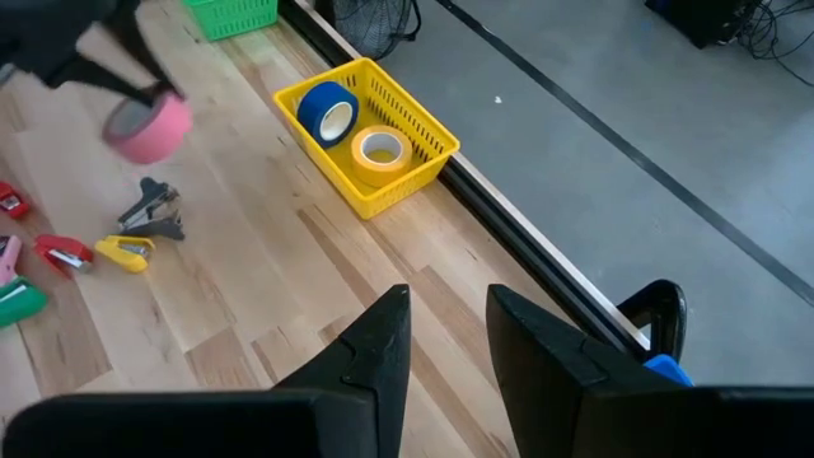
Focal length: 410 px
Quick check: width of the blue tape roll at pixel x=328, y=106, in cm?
6.0 cm
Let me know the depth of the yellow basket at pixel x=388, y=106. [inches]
17.0 in
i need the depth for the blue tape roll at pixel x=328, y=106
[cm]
38.4 cm
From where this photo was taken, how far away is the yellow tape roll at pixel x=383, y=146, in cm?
43.0 cm
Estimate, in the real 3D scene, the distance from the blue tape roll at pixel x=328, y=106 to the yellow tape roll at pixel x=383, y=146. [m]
0.072 m
